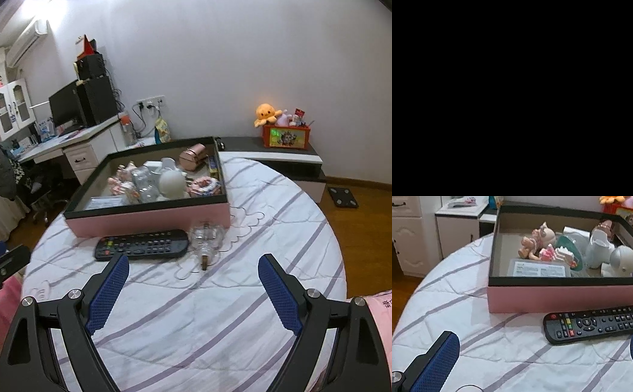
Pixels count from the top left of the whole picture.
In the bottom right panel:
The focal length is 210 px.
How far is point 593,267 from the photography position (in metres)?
0.328

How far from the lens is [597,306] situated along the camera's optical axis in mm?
269

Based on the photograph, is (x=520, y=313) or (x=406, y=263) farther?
(x=406, y=263)

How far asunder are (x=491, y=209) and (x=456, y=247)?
337 millimetres

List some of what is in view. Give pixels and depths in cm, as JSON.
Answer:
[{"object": "black remote control", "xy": [595, 323], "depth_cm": 24.6}, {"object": "doll", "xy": [537, 241], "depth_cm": 34.9}]

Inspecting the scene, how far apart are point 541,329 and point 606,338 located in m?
0.085

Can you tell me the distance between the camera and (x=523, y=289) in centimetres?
24.4

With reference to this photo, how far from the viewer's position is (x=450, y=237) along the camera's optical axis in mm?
1271

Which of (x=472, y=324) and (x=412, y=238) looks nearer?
(x=472, y=324)

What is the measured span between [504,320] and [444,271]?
0.140 metres

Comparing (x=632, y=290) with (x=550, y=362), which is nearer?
(x=550, y=362)

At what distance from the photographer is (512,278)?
23.9 cm

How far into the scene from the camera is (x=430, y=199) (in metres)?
1.072

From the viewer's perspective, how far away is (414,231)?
1.112 m

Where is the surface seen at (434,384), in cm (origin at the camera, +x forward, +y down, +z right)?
(8.4, 4.2, -3.7)

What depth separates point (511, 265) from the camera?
28.9 cm

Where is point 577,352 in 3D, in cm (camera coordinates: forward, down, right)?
(23.0, 7.0, 7.4)

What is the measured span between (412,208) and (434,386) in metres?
1.179
